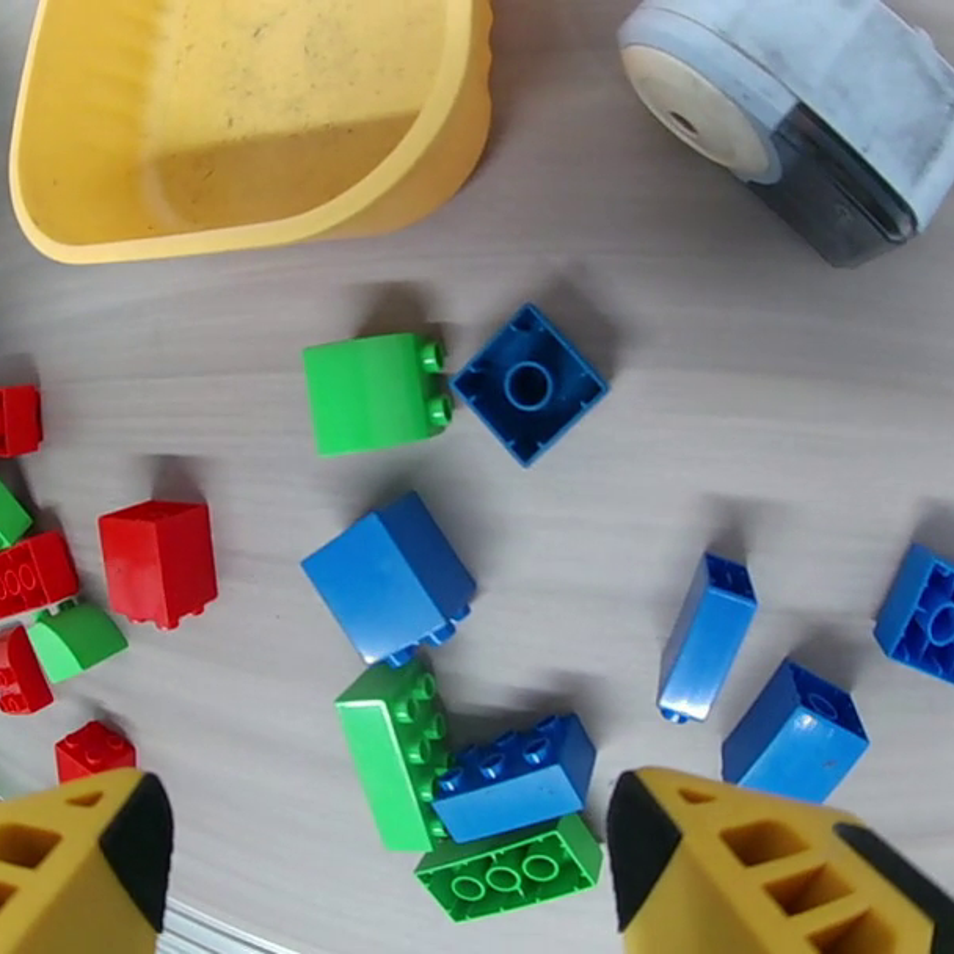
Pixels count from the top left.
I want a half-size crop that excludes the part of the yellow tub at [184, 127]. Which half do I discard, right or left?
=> Left.
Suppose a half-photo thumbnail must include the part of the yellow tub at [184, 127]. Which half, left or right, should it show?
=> Left.
